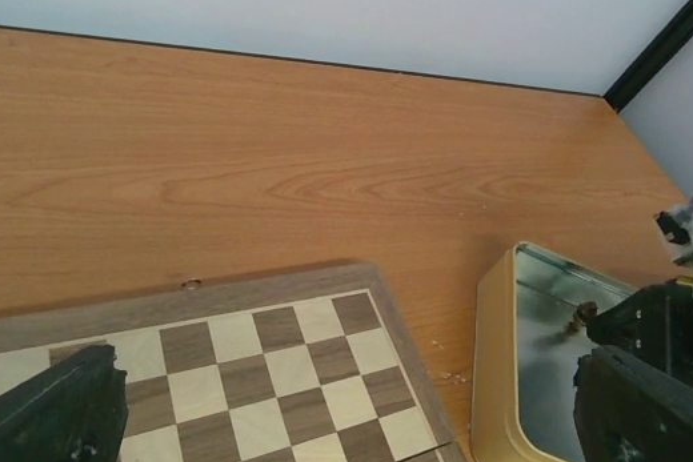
distance from fingertips to the board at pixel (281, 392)? Answer in a sentence.
The board is located 0.254 metres from the end effector's fingertips.
Which side of the fingers is the cream square at pixel (151, 456) on, and how far over? Answer in a sentence.
The left/right displacement of the cream square at pixel (151, 456) relative to the tool tip is 0.107 metres to the left.
If the gripper moves 0.3 metres in the direction it points, is it still short of the cream square at pixel (151, 456), or not? Answer yes or no.
No
Gripper vs the cream square at pixel (151, 456) in the camera picture: move up or move down to point straight at it? Answer in a sentence.
To aim directly at the cream square at pixel (151, 456), the end effector must shift, in its own camera frame, down.
